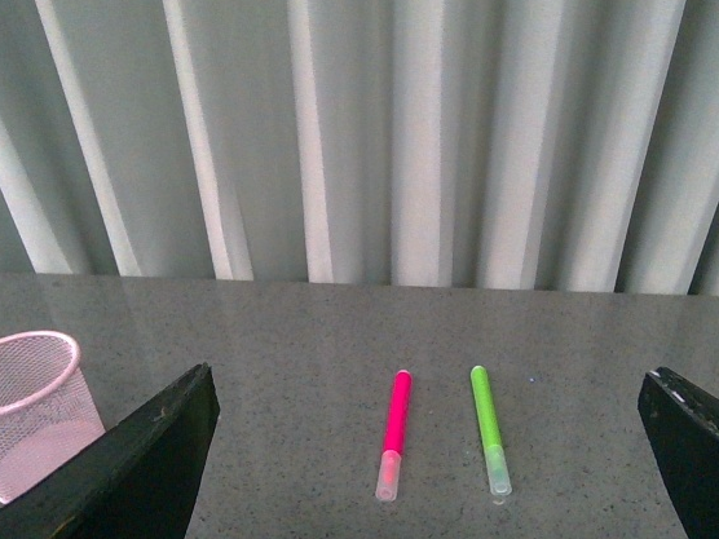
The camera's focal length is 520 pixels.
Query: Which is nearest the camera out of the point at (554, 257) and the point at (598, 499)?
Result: the point at (598, 499)
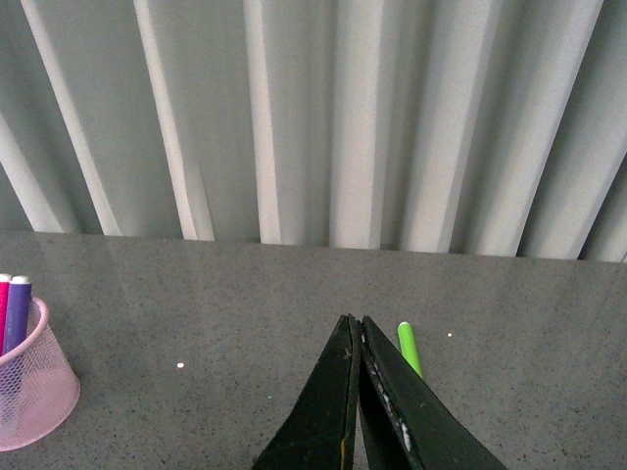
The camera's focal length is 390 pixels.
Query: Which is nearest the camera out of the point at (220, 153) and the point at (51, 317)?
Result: the point at (51, 317)
